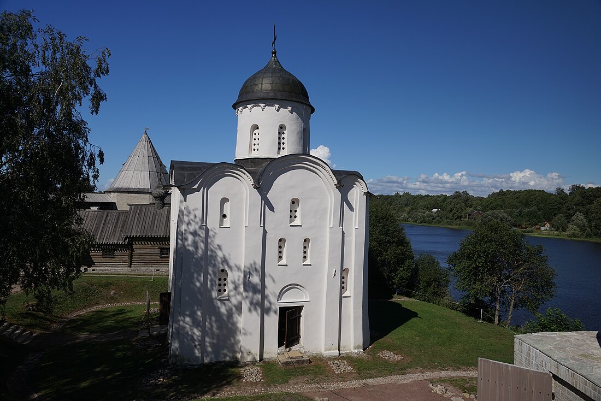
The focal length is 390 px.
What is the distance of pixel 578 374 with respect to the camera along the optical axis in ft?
25.9

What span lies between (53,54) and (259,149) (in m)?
6.45

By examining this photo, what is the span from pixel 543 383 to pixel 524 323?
581 inches

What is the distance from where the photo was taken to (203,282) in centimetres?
1117

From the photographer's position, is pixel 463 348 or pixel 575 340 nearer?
pixel 575 340

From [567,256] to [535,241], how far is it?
438 inches

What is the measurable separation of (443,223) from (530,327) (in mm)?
63468

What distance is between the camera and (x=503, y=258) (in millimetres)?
19391

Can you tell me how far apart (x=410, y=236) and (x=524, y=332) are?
1697 inches

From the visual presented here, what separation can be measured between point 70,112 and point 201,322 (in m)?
6.38

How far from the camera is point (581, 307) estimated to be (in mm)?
23297

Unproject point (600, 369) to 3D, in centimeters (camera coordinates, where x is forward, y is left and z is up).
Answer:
(803, -615, -346)

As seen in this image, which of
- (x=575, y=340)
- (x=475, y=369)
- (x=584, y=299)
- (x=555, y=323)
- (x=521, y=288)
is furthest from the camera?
(x=584, y=299)

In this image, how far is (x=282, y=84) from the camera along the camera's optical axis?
13.6 metres

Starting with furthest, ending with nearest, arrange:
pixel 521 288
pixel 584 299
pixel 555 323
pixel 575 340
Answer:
pixel 584 299
pixel 521 288
pixel 555 323
pixel 575 340

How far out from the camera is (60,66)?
873 cm

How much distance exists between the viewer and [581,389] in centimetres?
774

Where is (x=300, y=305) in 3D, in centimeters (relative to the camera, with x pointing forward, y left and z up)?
(1203, -1, -323)

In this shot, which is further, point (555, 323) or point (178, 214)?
point (555, 323)

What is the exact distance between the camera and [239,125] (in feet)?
45.8

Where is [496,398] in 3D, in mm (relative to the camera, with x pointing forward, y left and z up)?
(8820, -4415, -4464)

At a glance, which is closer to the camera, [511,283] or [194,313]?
[194,313]

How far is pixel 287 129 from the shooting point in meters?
13.6
